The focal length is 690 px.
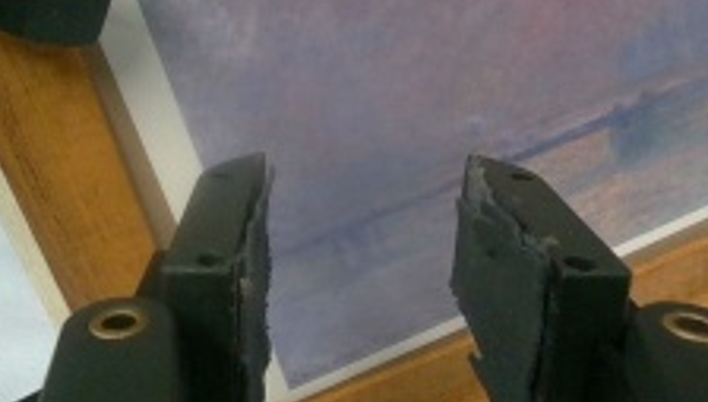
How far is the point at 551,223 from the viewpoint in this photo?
86mm

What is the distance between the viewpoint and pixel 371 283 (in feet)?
0.622

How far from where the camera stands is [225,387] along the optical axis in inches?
3.17

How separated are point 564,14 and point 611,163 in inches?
1.93

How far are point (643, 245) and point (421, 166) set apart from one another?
8.3 cm

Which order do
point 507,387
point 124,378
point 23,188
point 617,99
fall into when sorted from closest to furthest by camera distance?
point 124,378 → point 507,387 → point 23,188 → point 617,99

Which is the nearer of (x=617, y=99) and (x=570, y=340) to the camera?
(x=570, y=340)

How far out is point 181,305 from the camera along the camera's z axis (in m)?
0.077

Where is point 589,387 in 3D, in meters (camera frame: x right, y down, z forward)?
(0.026, 0.021, 0.079)

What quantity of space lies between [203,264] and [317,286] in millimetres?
106

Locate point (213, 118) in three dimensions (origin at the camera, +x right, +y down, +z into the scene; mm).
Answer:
(-31, -18, 150)

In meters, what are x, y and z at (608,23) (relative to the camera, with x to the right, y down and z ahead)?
(0.063, -0.044, 0.176)

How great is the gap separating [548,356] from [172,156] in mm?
98

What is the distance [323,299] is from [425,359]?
0.133ft

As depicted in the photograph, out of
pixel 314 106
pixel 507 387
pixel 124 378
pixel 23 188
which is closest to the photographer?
pixel 124 378

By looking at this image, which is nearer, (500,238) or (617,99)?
(500,238)

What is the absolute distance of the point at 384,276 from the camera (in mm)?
190

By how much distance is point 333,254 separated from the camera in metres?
0.181

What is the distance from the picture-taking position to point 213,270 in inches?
3.01

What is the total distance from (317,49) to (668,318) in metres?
0.100

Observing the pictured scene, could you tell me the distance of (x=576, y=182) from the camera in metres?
0.197

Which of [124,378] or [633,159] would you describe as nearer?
[124,378]

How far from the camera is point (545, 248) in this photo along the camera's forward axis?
0.079 metres
